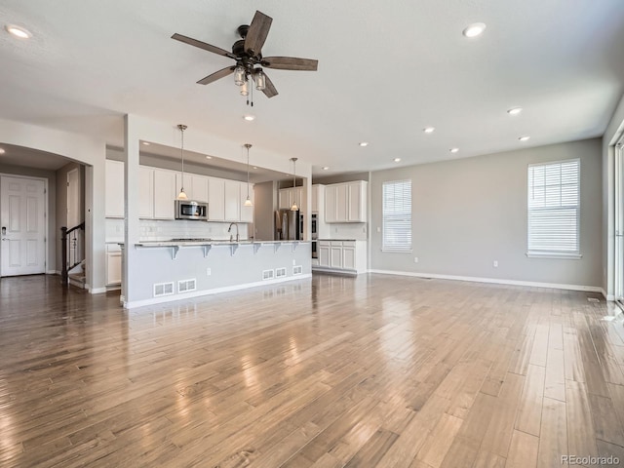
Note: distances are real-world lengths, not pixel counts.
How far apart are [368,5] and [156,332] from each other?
3.61 m

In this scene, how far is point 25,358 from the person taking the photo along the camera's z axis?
105 inches

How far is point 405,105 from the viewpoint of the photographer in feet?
13.5

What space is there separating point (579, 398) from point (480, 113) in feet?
12.1

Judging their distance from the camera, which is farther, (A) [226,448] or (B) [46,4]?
(B) [46,4]

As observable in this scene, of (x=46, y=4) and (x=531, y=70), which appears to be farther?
(x=531, y=70)

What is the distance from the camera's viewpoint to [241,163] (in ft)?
20.1

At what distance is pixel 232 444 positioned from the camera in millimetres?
1582

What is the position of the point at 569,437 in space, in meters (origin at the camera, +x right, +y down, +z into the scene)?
(1.36, 1.07, 1.64)

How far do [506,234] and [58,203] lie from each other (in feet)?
34.9

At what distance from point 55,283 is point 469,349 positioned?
7.83 meters

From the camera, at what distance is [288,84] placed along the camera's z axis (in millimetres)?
3471

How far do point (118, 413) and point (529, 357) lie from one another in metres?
3.17

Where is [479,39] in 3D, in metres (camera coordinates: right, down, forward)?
(1.44, -1.67, 2.67)

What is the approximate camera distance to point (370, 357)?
269 cm

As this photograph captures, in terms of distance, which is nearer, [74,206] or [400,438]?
[400,438]

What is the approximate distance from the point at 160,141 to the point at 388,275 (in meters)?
5.85

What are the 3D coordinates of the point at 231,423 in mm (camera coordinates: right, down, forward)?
(-455, 1072, 1757)

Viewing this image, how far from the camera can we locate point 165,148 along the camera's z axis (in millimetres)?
5137

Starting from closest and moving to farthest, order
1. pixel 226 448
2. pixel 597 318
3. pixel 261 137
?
pixel 226 448 < pixel 597 318 < pixel 261 137

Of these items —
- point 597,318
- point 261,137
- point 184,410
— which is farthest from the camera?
point 261,137

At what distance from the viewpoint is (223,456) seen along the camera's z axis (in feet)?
4.88

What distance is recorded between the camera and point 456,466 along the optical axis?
4.69ft
